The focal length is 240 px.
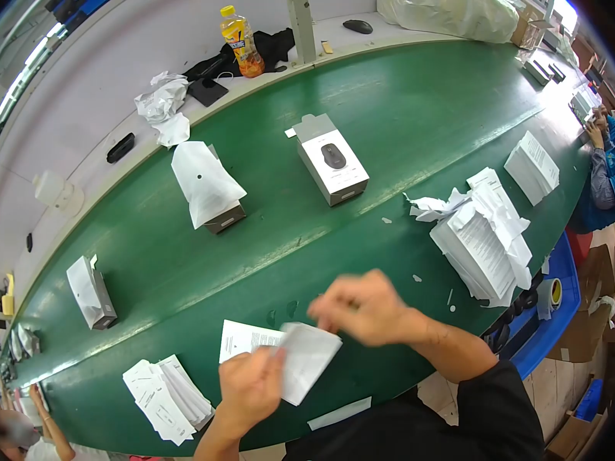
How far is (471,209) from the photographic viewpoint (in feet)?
0.91

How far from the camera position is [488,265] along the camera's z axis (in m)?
0.27

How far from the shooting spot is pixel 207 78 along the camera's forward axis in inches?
20.89

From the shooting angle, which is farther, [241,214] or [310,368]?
[241,214]

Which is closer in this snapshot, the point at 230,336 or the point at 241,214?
the point at 230,336

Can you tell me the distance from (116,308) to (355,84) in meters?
0.76

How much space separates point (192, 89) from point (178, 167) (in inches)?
14.85

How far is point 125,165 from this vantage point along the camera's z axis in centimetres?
48.9

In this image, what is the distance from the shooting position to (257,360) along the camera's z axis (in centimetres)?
21.0

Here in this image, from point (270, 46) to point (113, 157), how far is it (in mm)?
563

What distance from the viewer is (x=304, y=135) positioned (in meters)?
0.39

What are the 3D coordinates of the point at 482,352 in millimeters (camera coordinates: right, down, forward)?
(254, 168, 233)

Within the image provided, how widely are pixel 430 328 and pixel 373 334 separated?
78 mm

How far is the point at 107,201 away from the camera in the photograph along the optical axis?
1.530ft

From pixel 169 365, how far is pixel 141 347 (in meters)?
0.09

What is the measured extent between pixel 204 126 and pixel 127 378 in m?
0.57

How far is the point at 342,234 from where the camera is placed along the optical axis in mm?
383

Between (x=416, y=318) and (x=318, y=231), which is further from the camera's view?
(x=318, y=231)

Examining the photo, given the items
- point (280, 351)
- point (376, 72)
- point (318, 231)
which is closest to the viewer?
point (280, 351)

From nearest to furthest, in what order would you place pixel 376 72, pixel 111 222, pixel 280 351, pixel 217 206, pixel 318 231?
pixel 280 351 → pixel 217 206 → pixel 318 231 → pixel 111 222 → pixel 376 72

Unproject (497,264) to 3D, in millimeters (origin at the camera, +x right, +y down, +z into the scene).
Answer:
(289, 47, 269)

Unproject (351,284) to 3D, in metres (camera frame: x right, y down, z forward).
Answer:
(0.045, 0.054, 0.232)

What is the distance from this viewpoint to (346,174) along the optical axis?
0.36 metres
